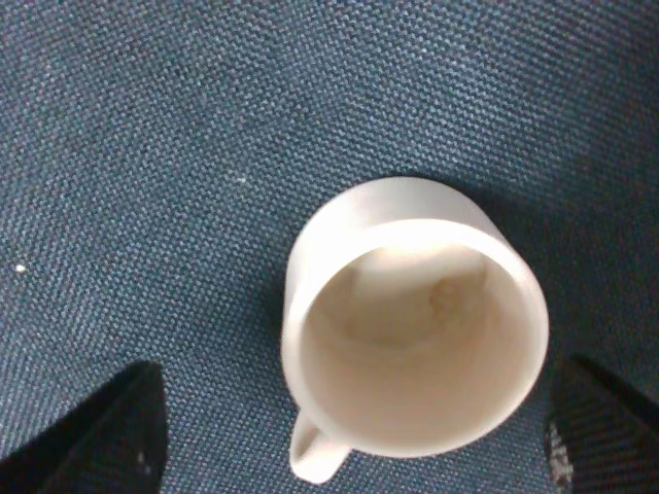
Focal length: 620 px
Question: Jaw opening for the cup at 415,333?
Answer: 5 centimeters

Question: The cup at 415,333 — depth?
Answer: 16 centimeters

